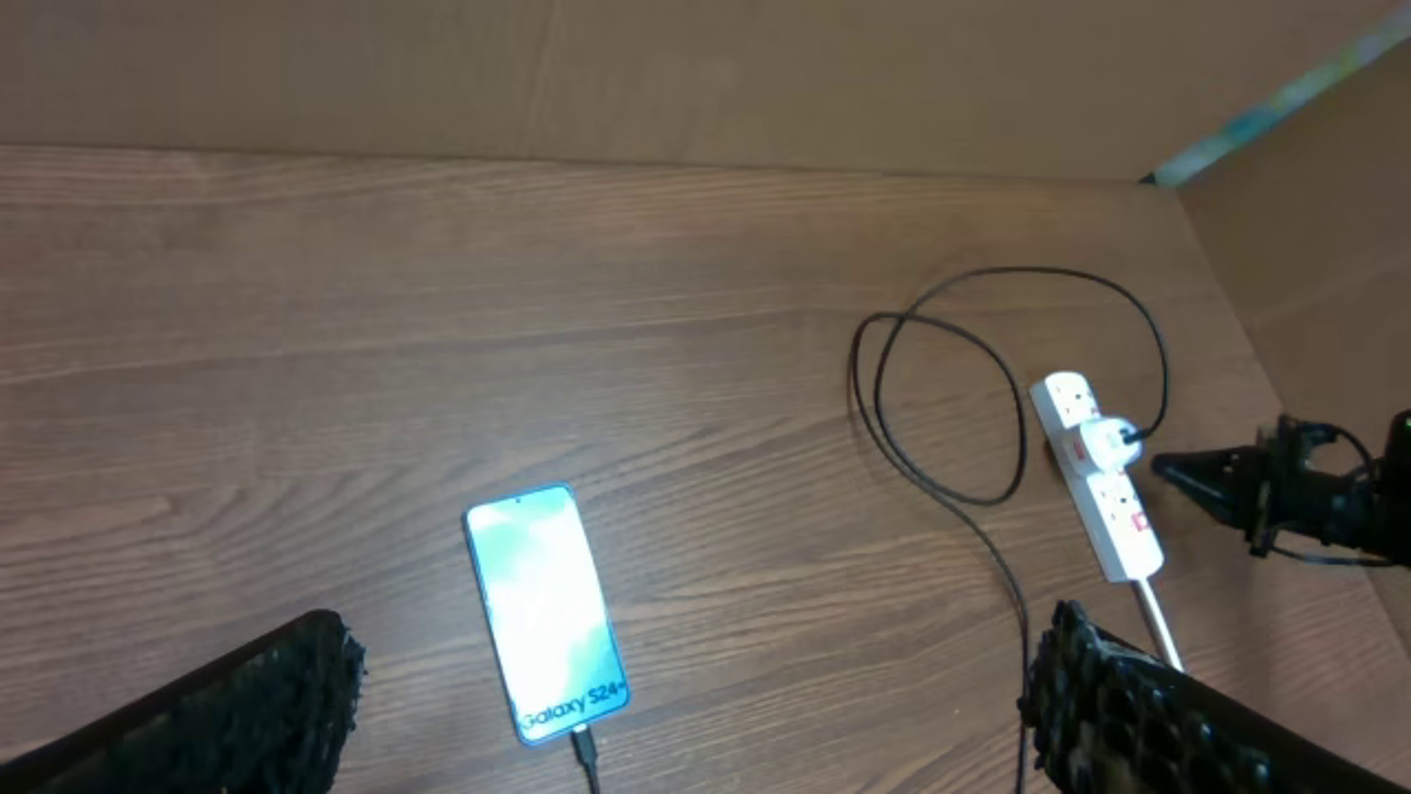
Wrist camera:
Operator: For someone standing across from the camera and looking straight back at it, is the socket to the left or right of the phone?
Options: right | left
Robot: left
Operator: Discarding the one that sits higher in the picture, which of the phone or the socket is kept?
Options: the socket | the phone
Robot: the phone
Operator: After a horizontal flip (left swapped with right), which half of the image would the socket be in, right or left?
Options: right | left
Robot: left
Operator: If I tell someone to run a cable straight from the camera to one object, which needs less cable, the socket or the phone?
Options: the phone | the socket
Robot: the phone
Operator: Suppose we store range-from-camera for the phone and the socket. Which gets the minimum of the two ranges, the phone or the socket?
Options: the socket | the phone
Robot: the phone
